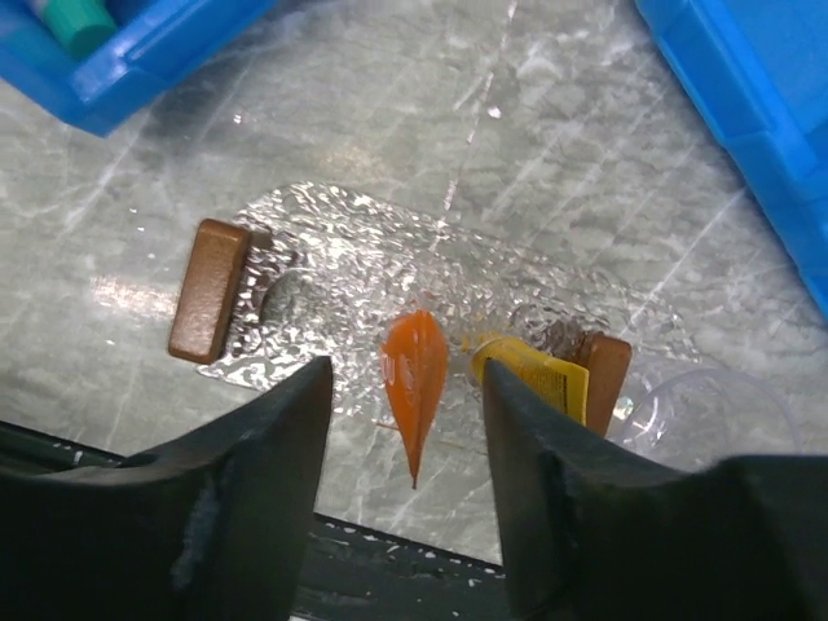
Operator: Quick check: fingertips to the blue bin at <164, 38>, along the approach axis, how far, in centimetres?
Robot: ~15.4 centimetres.
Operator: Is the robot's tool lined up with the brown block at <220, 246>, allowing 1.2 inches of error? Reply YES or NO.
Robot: NO.
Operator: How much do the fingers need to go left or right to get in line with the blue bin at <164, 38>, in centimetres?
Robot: 11.2 centimetres to the left.
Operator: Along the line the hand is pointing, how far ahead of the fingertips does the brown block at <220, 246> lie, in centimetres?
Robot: ~6.8 centimetres.
